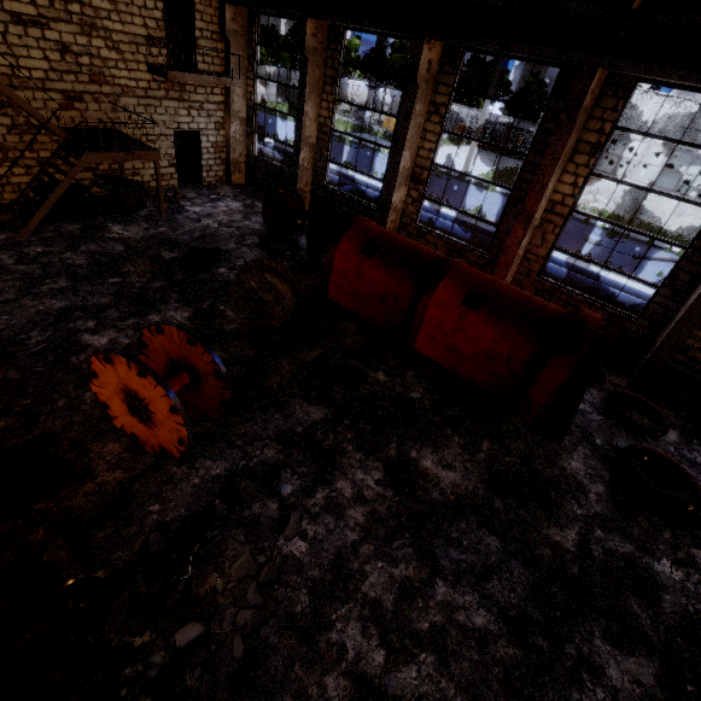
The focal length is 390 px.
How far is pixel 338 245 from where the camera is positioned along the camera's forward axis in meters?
10.2

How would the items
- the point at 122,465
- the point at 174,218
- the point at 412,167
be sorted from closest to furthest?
the point at 122,465 < the point at 412,167 < the point at 174,218

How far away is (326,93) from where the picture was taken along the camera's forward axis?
45.2ft

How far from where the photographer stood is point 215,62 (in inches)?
593

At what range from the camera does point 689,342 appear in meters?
9.85

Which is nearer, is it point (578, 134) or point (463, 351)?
point (463, 351)

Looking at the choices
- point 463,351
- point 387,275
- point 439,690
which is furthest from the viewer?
point 387,275

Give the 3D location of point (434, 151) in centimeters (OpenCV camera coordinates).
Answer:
(270, -638, 1213)

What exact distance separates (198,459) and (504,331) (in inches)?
253

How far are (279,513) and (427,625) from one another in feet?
8.15

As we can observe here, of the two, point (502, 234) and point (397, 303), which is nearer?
point (397, 303)

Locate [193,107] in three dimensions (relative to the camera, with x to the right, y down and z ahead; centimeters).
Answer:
(-631, -978, 1533)

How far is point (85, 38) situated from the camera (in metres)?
11.9

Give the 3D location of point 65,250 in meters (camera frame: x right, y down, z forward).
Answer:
(-7.94, -2.81, 10.79)

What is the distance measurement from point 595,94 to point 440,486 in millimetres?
9714

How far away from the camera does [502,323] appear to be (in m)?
8.21

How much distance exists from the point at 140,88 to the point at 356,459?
49.8 ft

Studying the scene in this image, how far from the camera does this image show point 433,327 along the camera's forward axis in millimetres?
9146

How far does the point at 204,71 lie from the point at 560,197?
1388 cm

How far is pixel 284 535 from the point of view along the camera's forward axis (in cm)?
566

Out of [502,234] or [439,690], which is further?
[502,234]

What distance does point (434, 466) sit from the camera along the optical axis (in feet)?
23.8

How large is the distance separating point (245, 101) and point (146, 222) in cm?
753
